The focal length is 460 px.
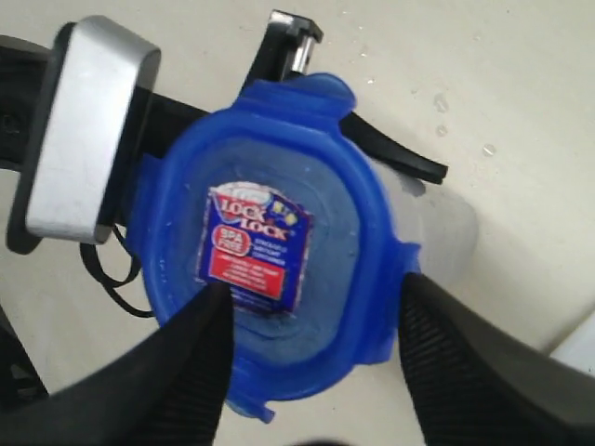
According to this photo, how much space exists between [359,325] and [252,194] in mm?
48

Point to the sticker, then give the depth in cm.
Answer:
(254, 250), 13.4 cm

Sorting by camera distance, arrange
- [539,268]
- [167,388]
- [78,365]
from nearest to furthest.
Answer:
[167,388], [539,268], [78,365]

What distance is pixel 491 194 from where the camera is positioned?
27.1 cm

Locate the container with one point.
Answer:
(438, 227)

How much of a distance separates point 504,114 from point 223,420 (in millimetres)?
282

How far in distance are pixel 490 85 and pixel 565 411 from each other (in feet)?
0.830

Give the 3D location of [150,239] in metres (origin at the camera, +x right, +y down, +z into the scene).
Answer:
(-0.048, 0.011, 0.152)

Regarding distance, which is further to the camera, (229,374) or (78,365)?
(78,365)

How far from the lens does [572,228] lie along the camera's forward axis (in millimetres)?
254

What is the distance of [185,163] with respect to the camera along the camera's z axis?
5.77 inches

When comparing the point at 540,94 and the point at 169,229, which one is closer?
the point at 169,229

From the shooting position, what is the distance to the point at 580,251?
251 millimetres

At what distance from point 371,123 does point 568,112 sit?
0.112m

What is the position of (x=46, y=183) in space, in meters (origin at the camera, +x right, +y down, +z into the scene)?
(-0.079, -0.007, 0.147)

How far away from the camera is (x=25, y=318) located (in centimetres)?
42.9

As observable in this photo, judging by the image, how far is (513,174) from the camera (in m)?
0.267

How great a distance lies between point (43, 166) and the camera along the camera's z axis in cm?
14.6

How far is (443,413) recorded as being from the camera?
89 mm
